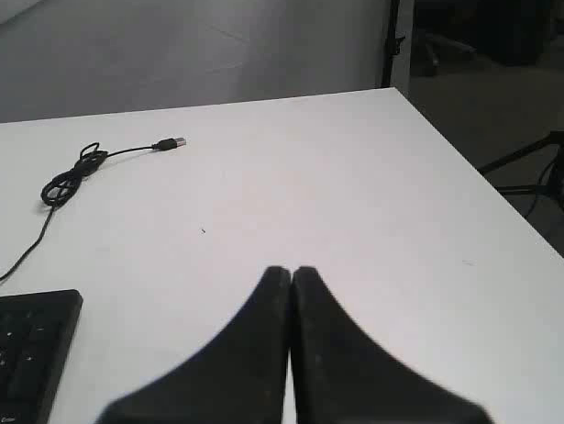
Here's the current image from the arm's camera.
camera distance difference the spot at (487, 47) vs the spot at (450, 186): 270 cm
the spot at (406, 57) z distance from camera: 123 cm
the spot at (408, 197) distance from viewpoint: 46 cm
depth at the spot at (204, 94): 108 cm
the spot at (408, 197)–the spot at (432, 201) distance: 2 cm
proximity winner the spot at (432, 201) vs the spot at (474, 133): The spot at (432, 201)
